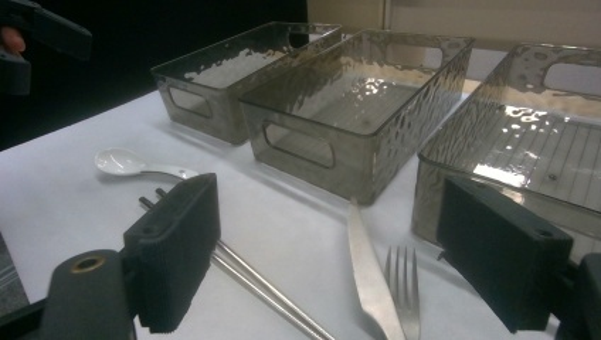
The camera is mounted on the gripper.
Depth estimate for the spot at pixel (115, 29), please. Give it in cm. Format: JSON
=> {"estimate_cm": 59.1}
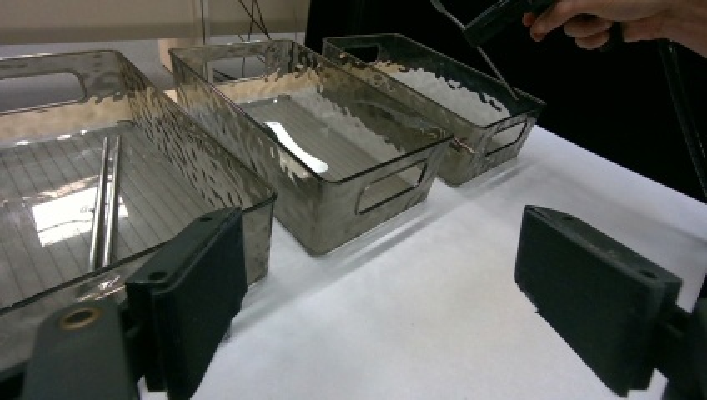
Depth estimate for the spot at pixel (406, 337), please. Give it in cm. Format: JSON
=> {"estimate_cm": 24.9}
